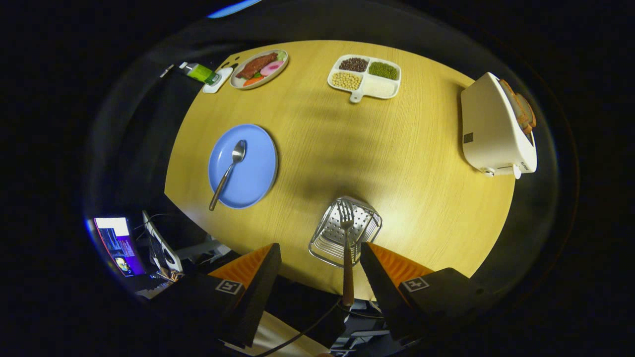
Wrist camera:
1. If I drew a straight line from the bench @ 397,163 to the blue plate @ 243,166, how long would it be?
0.323 m.
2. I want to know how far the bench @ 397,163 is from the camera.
0.271 m.
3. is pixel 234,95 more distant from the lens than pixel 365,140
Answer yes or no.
Yes.
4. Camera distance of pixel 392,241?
0.268 m.
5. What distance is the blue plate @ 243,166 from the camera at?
0.339 m.
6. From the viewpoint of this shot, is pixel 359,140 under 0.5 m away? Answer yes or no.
Yes.
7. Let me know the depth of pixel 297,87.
0.322 m.
